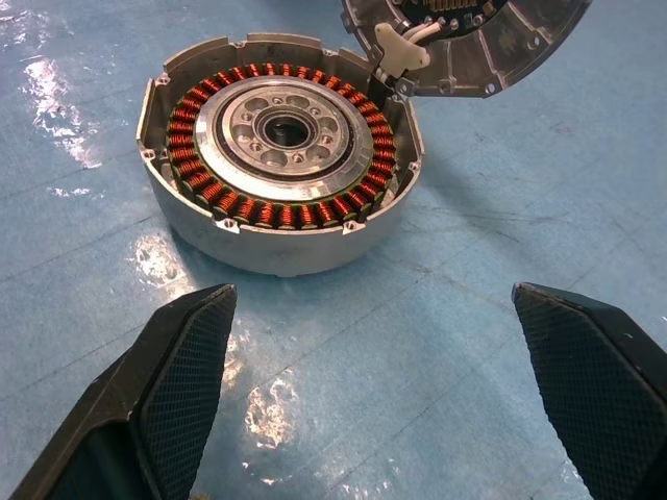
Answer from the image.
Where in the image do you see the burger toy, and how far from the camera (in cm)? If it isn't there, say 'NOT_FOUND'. NOT_FOUND
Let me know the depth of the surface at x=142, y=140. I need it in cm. 12.6cm or so.
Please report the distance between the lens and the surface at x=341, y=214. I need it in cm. Its depth is about 13.2cm.
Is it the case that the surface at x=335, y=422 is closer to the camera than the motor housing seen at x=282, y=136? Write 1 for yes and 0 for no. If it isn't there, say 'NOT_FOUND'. 1
